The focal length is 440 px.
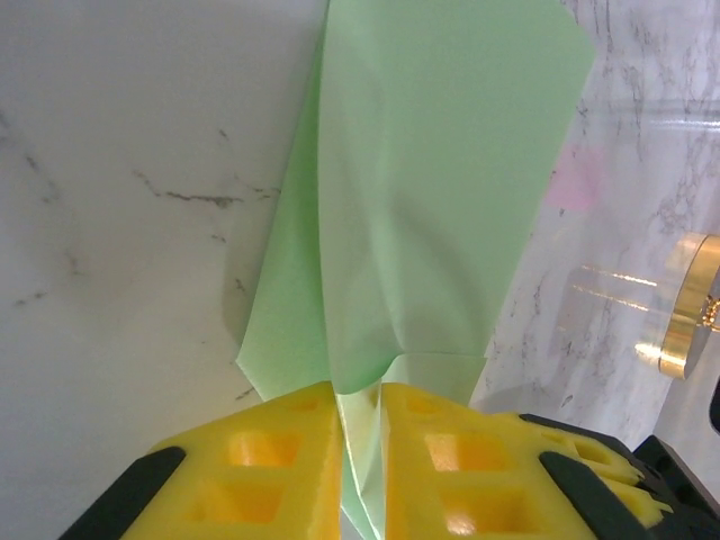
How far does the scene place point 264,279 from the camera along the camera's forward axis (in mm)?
84

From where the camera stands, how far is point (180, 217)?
0.069 metres

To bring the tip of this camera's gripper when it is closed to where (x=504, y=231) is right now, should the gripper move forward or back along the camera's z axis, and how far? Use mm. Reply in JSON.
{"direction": "forward", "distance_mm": 48}

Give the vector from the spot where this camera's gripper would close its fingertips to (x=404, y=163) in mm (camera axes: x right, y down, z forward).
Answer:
(10, -54, 8)

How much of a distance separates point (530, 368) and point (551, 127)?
0.337 ft

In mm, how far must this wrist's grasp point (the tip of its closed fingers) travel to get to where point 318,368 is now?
13

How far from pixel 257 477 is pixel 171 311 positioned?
31mm

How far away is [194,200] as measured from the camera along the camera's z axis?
7.0cm

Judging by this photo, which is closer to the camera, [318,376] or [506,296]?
[318,376]

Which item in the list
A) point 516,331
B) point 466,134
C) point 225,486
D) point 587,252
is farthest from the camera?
point 587,252

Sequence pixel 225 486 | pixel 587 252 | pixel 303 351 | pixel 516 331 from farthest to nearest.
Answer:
pixel 587 252 > pixel 516 331 > pixel 303 351 > pixel 225 486

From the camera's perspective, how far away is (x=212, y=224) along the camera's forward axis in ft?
0.241

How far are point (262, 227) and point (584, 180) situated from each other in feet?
0.491

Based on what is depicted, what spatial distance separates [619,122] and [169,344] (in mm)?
198

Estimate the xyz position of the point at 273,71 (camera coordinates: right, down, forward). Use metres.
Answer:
(-0.014, -0.033, 0.073)

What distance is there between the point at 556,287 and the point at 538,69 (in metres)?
0.093

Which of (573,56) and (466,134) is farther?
(573,56)

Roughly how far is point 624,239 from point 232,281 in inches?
9.19

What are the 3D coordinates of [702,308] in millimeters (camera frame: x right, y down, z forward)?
(319, 38, 404)

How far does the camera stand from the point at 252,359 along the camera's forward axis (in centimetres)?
8.7

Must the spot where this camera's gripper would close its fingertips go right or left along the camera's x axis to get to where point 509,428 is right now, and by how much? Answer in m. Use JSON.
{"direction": "right", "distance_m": 0.023}

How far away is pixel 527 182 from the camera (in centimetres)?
14.5

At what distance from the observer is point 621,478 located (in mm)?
131

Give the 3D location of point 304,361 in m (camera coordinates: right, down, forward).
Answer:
(-0.012, 0.020, 0.096)

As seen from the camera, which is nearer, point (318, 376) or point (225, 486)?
point (225, 486)

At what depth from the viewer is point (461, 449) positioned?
70mm

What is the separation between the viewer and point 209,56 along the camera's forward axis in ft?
0.216
